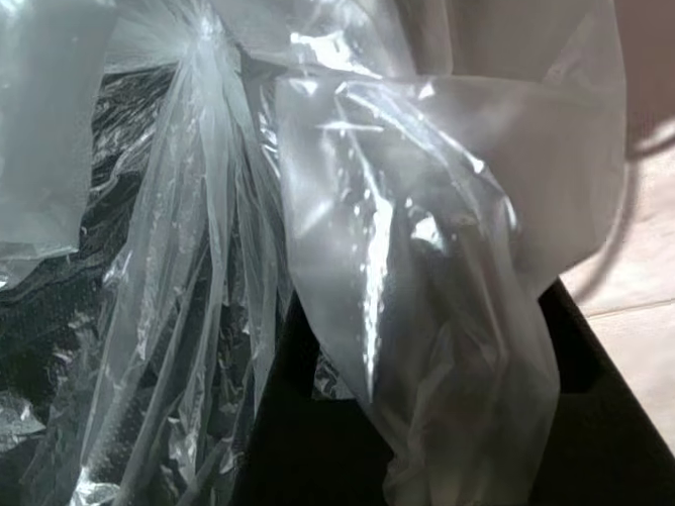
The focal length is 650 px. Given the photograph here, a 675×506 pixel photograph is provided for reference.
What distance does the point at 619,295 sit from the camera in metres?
0.412

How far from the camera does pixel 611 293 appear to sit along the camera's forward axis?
413mm

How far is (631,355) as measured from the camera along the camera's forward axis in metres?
0.432

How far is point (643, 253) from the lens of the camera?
1.283 ft

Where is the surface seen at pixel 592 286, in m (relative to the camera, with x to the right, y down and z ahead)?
(0.164, 0.021, 0.412)

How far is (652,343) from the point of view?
42.4 centimetres

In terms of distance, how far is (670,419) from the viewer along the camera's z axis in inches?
17.83

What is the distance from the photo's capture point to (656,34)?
1.057 ft

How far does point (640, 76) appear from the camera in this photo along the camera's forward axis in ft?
1.100

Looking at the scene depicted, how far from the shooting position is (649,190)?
14.52 inches
